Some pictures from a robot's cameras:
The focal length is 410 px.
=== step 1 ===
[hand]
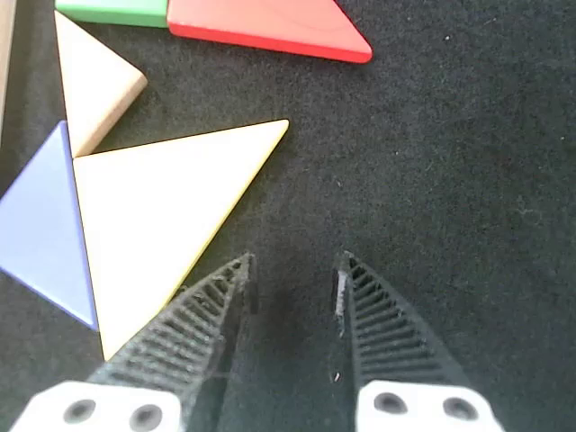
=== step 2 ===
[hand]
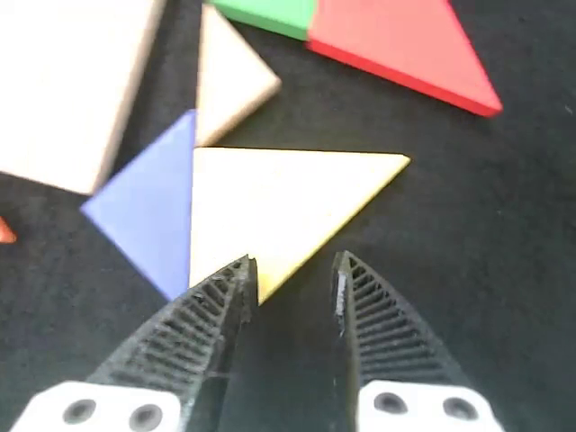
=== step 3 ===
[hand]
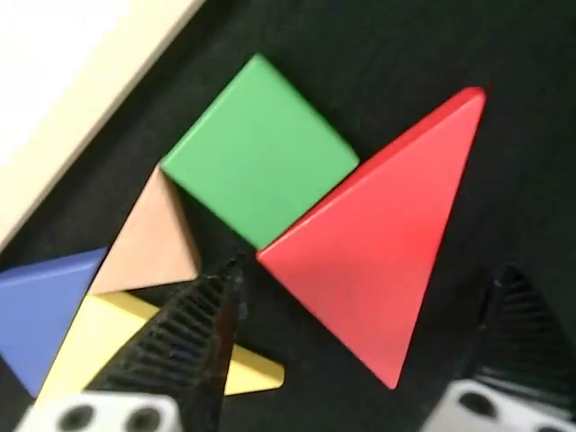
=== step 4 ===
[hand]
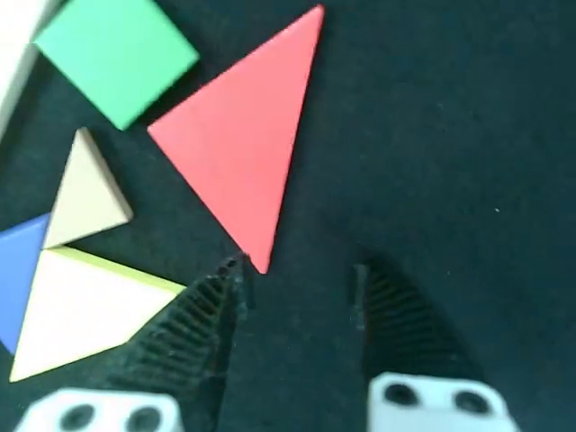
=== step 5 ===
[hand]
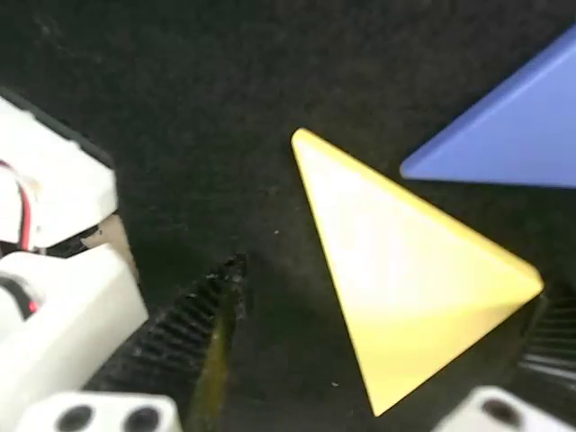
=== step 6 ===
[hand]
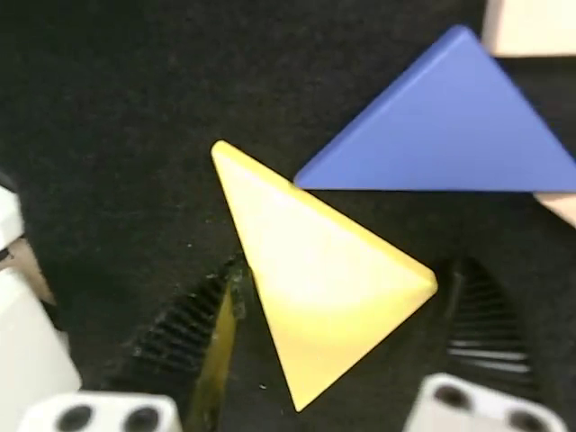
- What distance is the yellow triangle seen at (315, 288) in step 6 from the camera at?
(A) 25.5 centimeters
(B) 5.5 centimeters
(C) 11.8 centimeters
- (C) 11.8 centimeters
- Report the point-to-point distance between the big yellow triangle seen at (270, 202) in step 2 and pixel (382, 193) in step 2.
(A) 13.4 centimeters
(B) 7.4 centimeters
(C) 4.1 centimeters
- (C) 4.1 centimeters
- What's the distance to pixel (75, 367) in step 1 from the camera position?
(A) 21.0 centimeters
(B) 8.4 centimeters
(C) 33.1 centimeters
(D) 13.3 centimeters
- (D) 13.3 centimeters
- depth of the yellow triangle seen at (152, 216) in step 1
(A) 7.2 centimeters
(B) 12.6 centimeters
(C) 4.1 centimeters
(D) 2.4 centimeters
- (B) 12.6 centimeters
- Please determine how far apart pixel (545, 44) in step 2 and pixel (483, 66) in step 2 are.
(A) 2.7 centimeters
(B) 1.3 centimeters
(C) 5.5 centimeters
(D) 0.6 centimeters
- (A) 2.7 centimeters
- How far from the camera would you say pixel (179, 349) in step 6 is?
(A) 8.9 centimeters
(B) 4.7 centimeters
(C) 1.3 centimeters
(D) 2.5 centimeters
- (A) 8.9 centimeters
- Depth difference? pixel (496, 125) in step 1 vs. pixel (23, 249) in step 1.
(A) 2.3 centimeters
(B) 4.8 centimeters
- (A) 2.3 centimeters
